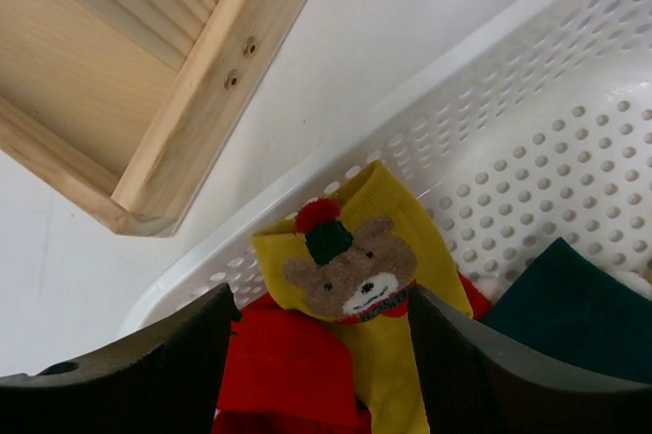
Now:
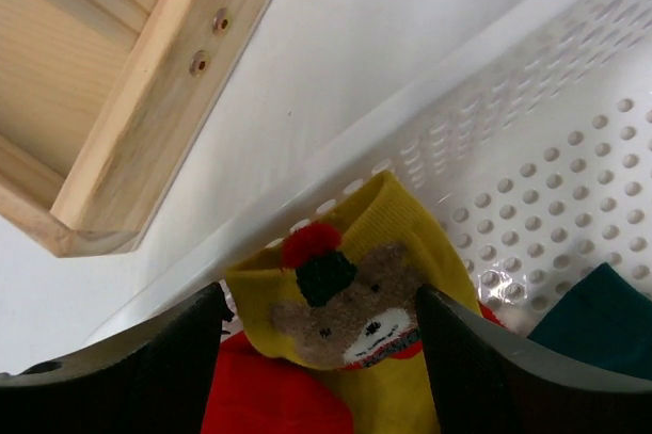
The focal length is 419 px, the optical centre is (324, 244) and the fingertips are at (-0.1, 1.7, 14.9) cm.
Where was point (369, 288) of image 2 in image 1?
[364, 253]
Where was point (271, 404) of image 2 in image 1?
[285, 348]
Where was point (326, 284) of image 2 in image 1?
[328, 246]
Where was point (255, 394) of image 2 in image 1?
[273, 339]
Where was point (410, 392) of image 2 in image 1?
[400, 349]
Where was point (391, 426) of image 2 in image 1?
[385, 377]
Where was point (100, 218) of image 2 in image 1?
[150, 203]
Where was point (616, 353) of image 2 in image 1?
[568, 309]
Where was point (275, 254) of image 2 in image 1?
[290, 221]
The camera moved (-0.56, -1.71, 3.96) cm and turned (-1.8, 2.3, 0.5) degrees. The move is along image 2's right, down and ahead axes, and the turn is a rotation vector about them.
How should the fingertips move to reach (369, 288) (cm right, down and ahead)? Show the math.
Match in image 1: (364, 253)
Lens distortion: small
With the camera's turn undone = (364, 253) rotated by (1.8, -2.3, -0.5) degrees = (347, 240)
Shift in y = 240 − 288 = -48 px
Pixels from centre = 240 − 244 = -4 px
Depth = (focal length × move down − pixels from centre × move ahead) / shift = (419 × (-1.71) − (-4) × 3.96) / (-48) = (-716.49 − (-15.84)) / (-48) = -700.65 / (-48) = 14.6 cm
Right of the camera = (x − centre x) × depth / focal length = (369 − 324) × 14.6 / 419 = 1.6 cm
Down from the camera = (y − centre y) × depth / focal length = (288 − 244) × 14.6 / 419 = 1.5 cm
Offset = (right, down, depth) − fingertips = (1.6, 1.5, 14.6) − (-0.1, 1.7, 14.9) = (1.7, -0.2, -0.3) cm
Between the fingers? yes
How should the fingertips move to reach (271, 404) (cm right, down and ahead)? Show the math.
Match in image 1: (285, 348)
Lens distortion: small
With the camera's turn undone = (285, 348) rotated by (1.8, -2.3, -0.5) degrees = (269, 335)
Shift in y = 335 − 404 = -69 px
Pixels from centre = 335 − 244 = 91 px
Depth = (focal length × move down − pixels from centre × move ahead) / shift = (419 × (-1.71) − 91 × 3.96) / (-69) = (-716.49 − 360.36) / (-69) = -1076.85 / (-69) = 15.6 cm
Right of the camera = (x − centre x) × depth / focal length = (271 − 324) × 15.6 / 419 = -2.0 cm
Down from the camera = (y − centre y) × depth / focal length = (404 − 244) × 15.6 / 419 = 6.0 cm
Offset = (right, down, depth) − fingertips = (-2.0, 6.0, 15.6) − (-0.1, 1.7, 14.9) = (-1.9, 4.3, 0.7) cm
Between the fingers? no
